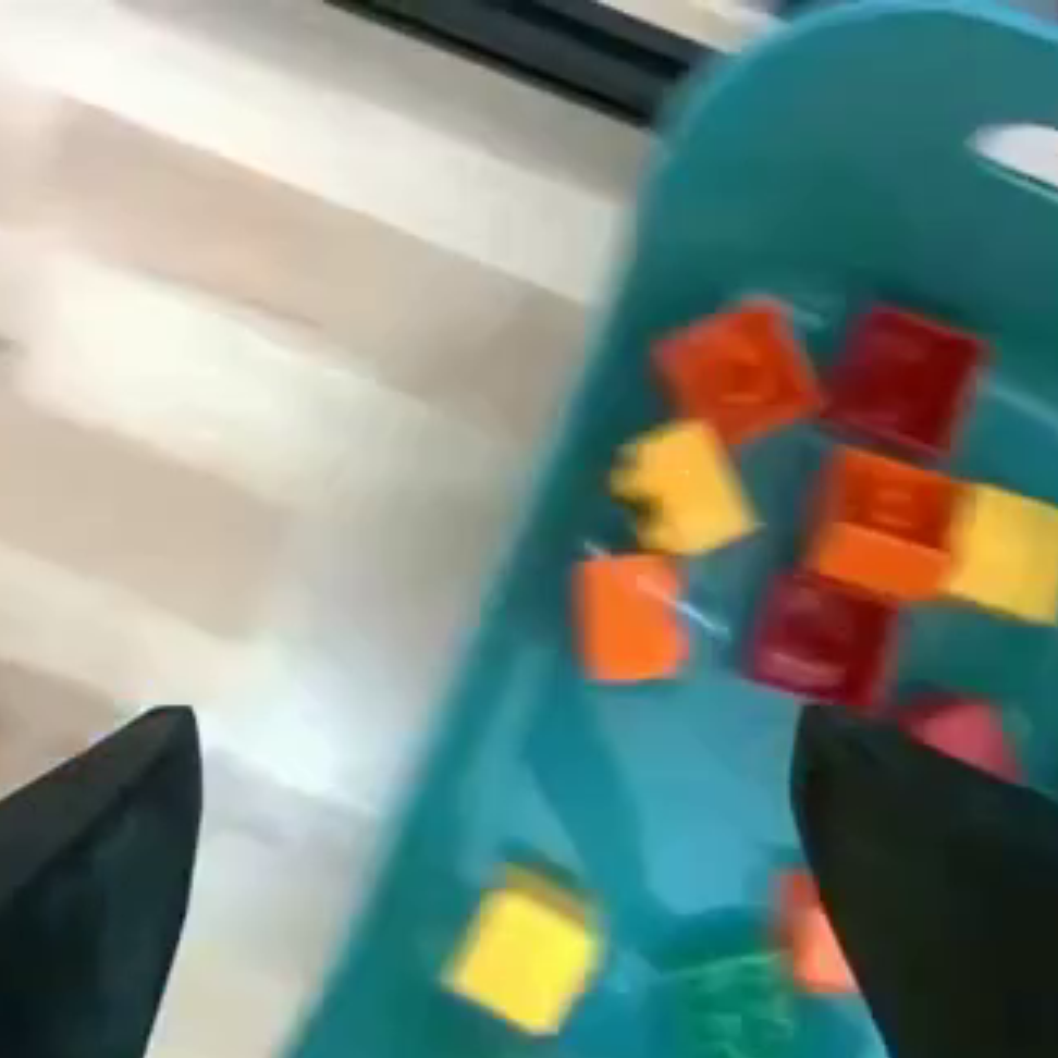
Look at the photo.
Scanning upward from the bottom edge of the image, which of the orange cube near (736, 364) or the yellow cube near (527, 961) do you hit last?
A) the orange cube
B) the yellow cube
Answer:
A)
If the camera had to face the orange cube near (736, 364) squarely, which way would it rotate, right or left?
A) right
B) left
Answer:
A)
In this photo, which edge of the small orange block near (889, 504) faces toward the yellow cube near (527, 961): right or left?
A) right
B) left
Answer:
B)
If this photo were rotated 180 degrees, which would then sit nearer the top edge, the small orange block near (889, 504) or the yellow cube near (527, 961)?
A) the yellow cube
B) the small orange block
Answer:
A)
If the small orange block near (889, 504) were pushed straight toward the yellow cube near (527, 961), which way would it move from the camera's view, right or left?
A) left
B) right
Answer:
A)
